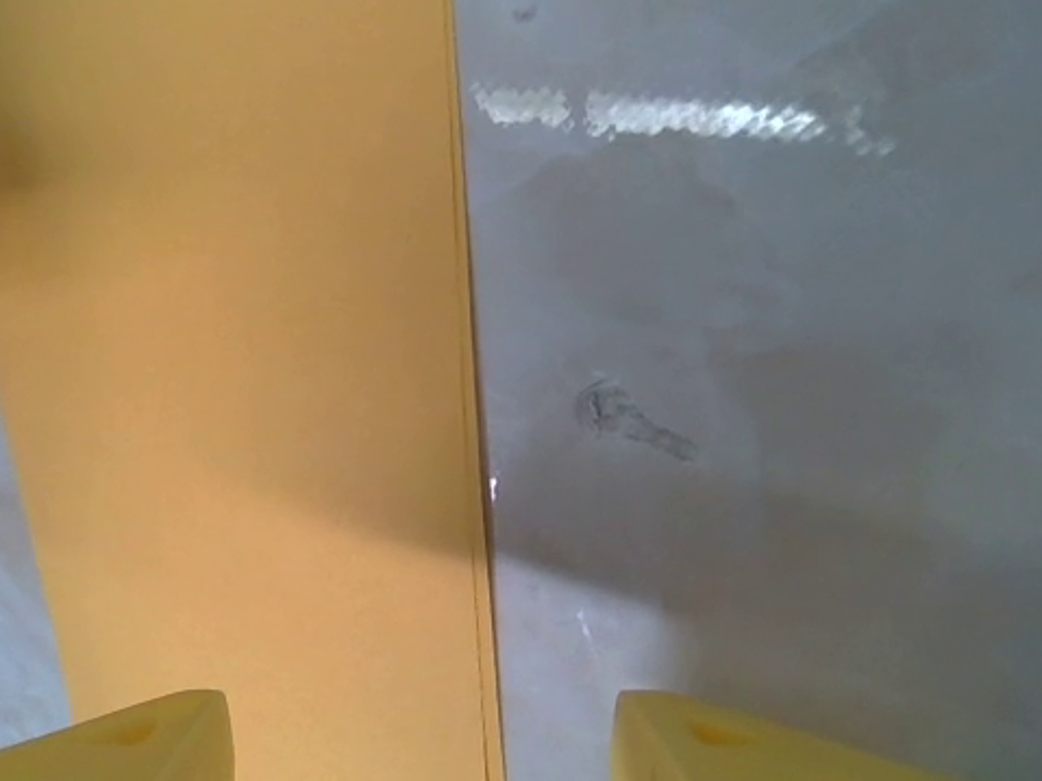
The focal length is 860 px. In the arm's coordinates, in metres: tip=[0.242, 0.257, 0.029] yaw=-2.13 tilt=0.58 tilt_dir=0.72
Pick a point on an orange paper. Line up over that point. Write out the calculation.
Orange paper: pixel (192, 72)
Going straight down, the gripper lands at: (503, 647)
Gap right in the image ≈ -0.044 m
Gap up in the image ≈ 0.070 m
Image right, in the arm's axes = (cos(yaw), sin(yaw)) = (cos(-2.13), sin(-2.13)) = (-0.531, -0.848)
Image up, in the arm's axes = (-sin(yaw), cos(yaw)) = (0.848, -0.531)
Move = gap right × image right + gap up × image up = -0.044 × (-0.531, -0.848) + 0.070 × (0.848, -0.531) = (0.083, 0.000) m
Goal = tip + move = (0.242, 0.257) + (0.083, 0.000) = (0.325, 0.257) m
Length of the move = √(0.083² + 0.000²) = 0.083 m
Lined up already (within 0.02 m)? 0.083 ≥ 0.02, so no
